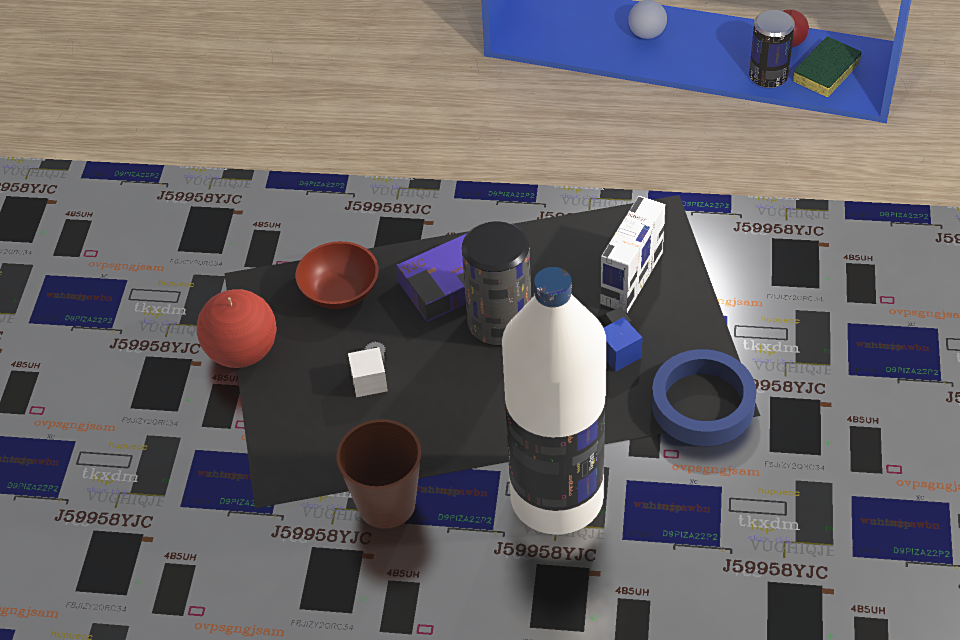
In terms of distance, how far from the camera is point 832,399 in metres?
1.71

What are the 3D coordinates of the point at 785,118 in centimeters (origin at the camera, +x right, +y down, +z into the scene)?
(51.1, -33.7, 291.3)

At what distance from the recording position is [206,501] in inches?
65.57

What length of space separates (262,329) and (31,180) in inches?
15.78

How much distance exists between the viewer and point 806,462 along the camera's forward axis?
5.457 ft

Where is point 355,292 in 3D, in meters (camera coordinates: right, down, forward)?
(-0.130, -0.029, 1.818)

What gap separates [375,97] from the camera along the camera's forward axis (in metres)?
2.99

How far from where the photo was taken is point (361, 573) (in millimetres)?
1607

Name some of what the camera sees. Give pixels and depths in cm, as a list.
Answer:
- bowl (337, 274): 183.5 cm
- can (495, 278): 168.5 cm

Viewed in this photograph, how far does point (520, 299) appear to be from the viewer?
1.72 meters

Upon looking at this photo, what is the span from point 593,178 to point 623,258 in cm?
112.2

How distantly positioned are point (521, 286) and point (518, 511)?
8.92 inches

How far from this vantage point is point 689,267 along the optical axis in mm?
1825

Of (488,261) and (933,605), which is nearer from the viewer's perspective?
(933,605)

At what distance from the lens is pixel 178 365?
1.77 metres

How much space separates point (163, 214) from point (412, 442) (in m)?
0.47

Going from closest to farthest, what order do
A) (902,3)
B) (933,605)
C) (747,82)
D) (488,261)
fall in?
(933,605) < (488,261) < (902,3) < (747,82)
